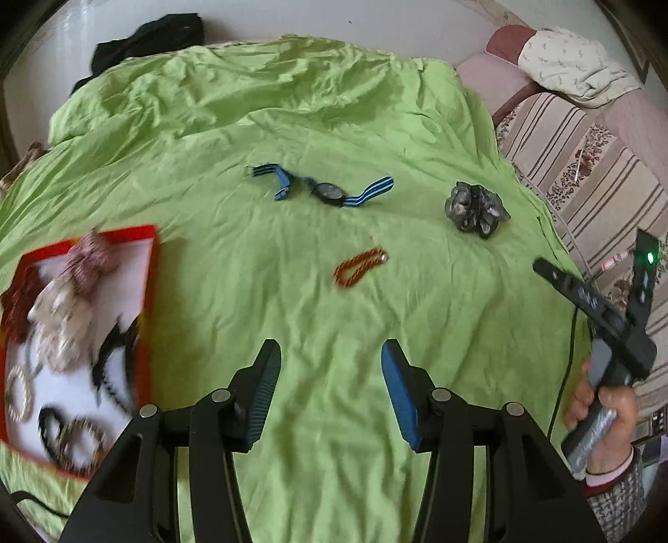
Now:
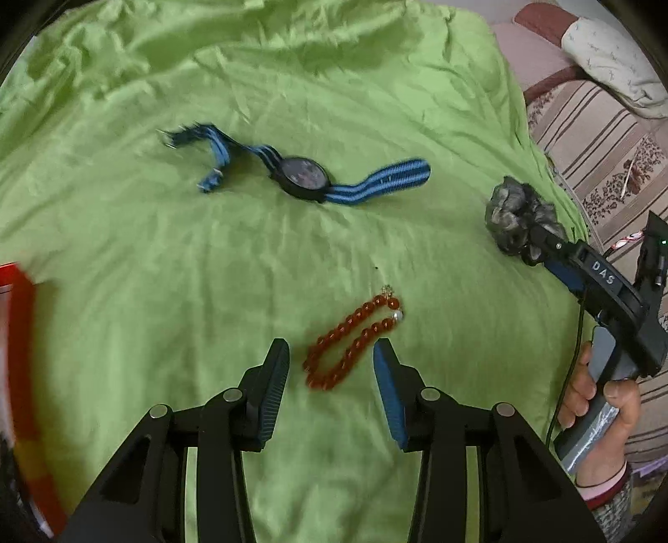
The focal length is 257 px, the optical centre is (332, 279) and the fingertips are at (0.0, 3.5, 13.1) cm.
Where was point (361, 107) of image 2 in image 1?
[363, 150]
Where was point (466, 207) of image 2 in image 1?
[433, 205]
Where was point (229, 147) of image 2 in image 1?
[288, 176]
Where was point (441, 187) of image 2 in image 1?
[416, 194]
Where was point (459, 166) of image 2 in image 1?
[431, 182]
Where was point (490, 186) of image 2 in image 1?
[450, 190]
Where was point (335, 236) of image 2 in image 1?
[348, 221]
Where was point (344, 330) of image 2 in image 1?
[354, 261]
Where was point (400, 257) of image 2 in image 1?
[385, 232]
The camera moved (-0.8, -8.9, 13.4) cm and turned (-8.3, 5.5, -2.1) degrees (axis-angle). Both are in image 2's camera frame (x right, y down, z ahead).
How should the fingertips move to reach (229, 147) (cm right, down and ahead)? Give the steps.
In image 1: (288, 176)
Lens distortion: too large to triangulate
Estimated depth: about 15.7 cm
Right of the camera: about -7.4 cm
Down from the camera: about -9.5 cm
Offset = (right, down, depth) - fingertips = (-7.4, -9.5, 15.7) - (0.0, 3.5, 13.1) = (-7.4, -13.0, 2.6) cm
Between the fingers? no
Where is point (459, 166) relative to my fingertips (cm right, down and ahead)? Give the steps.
In image 1: (431, 182)
Lens distortion: too large to triangulate
Estimated depth: about 24.8 cm
Right of the camera: about 14.6 cm
Down from the camera: about -12.9 cm
Offset = (right, down, depth) - fingertips = (14.6, -12.9, 24.8) - (0.0, 3.5, 13.1) = (14.6, -16.4, 11.7) cm
Between the fingers? no
